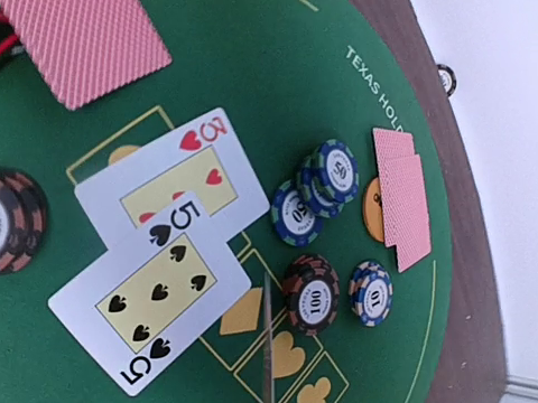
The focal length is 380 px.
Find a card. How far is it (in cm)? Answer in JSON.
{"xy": [148, 298], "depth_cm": 17.1}
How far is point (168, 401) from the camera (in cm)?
17.7
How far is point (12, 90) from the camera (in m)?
0.130
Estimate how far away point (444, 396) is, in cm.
36.8
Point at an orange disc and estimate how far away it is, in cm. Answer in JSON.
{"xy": [372, 197], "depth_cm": 26.3}
